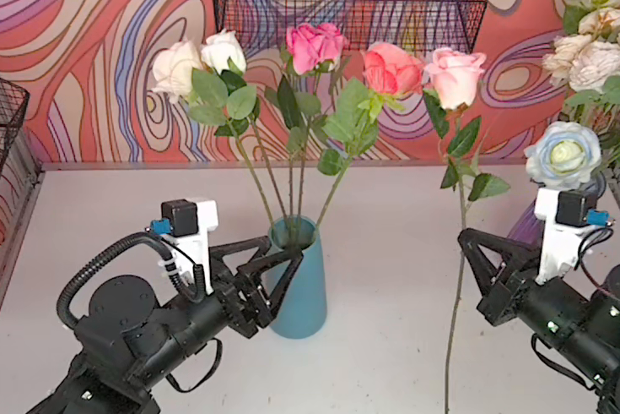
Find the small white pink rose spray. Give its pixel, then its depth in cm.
(206, 75), 75.2 cm
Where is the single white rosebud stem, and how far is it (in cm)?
(229, 95), 76.1 cm
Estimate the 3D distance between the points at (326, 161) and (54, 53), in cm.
60.5
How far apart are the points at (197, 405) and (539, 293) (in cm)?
53.8
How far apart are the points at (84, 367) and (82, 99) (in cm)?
71.3
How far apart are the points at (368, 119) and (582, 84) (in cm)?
32.0
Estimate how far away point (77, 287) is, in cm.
47.4
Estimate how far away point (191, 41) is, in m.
0.761
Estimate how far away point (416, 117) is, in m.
1.206
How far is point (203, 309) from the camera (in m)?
0.609
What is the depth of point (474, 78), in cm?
59.3
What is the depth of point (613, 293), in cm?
50.7
